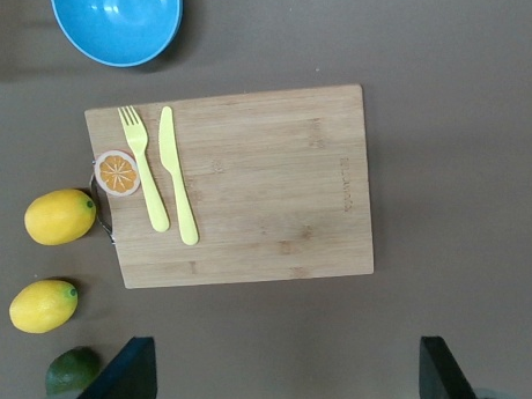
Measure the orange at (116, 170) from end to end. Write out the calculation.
Real size ≈ 5.7 cm
Edges: (116, 150), (116, 196)
Size in pixels = 196 − 150 = 46 px
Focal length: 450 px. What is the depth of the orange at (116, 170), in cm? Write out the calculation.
Distance = focal length × real size / size in pixels = 450 × 5.7 / 46 = 55.8 cm
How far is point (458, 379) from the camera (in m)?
0.12
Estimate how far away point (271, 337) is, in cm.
61.7
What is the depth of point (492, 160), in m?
0.54
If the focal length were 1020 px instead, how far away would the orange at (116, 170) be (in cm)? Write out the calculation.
Distance = focal length × real size / size in pixels = 1020 × 5.7 / 46 = 126.4 cm
